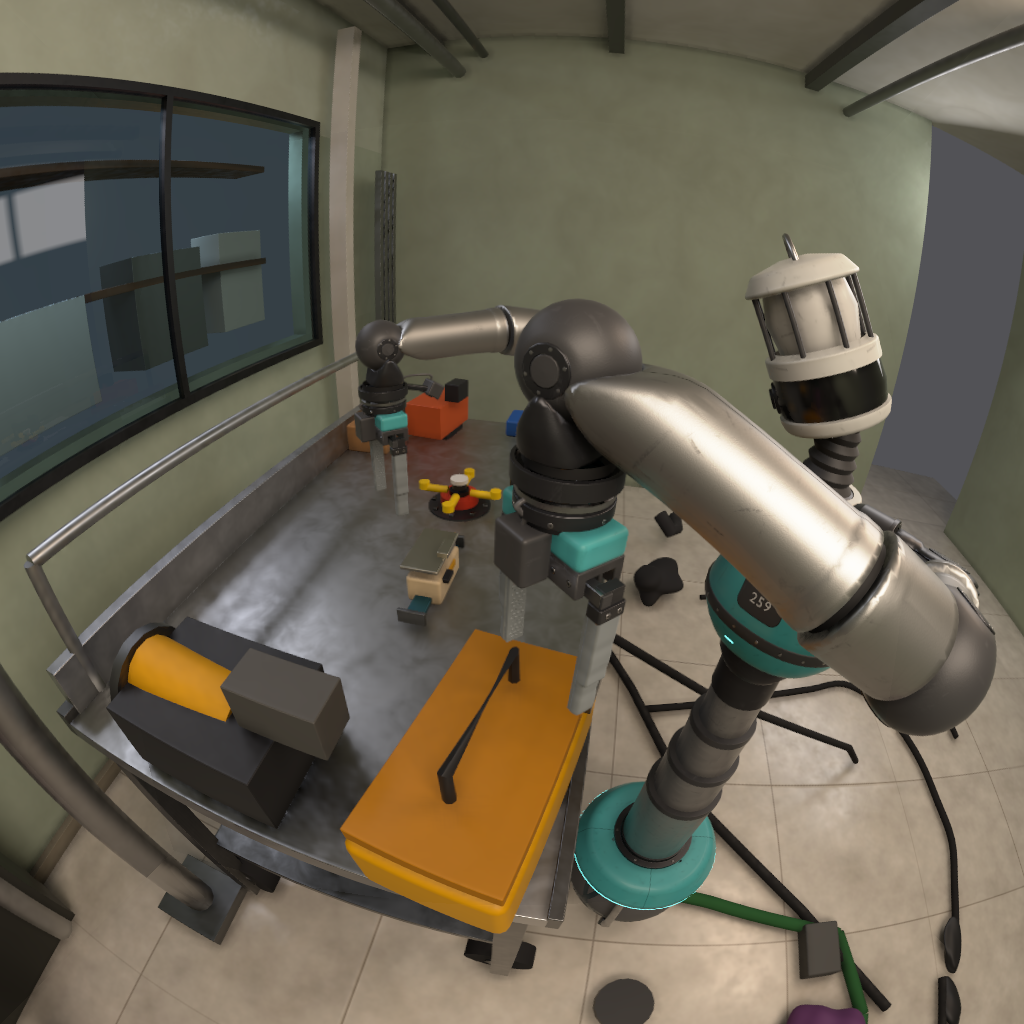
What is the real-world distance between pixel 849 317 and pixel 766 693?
0.52m

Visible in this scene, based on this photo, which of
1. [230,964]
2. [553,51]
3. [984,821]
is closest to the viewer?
[230,964]

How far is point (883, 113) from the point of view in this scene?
1.76m

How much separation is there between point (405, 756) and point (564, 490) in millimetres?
400

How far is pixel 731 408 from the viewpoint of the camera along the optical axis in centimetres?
22.0

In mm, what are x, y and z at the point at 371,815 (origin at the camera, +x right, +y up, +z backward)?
(-144, -312, -436)

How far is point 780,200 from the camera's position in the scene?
2276 mm

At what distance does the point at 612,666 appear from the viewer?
6.523 ft

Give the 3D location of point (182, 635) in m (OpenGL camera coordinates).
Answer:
(-0.499, -0.187, -0.630)

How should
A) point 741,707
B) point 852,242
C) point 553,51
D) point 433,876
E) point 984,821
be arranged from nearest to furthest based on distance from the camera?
1. point 433,876
2. point 741,707
3. point 984,821
4. point 553,51
5. point 852,242

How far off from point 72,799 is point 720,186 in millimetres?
3656

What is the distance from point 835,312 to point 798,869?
1676mm

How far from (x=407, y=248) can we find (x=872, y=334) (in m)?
3.09

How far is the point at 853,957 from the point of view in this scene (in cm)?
82.8

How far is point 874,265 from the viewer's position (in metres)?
2.30

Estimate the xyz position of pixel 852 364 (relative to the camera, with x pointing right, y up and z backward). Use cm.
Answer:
(33.0, 14.3, -39.3)

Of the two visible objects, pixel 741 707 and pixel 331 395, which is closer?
pixel 741 707

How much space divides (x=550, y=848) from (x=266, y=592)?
28.86 inches

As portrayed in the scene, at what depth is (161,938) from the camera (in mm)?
822

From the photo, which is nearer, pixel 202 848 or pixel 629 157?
pixel 202 848

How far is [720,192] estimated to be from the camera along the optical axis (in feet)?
7.70

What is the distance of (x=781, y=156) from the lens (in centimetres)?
213.2

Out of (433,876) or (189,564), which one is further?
(189,564)
